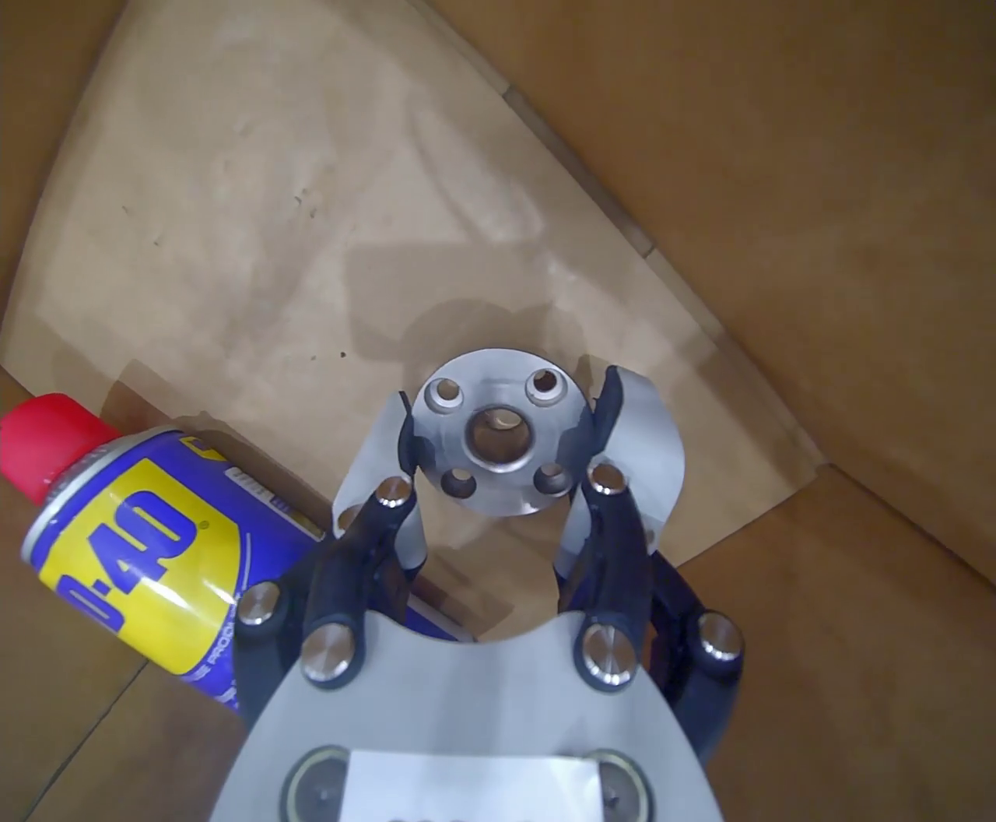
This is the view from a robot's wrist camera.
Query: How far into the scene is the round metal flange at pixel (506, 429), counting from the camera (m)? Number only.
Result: 0.12
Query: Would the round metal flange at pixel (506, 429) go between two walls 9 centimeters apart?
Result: yep
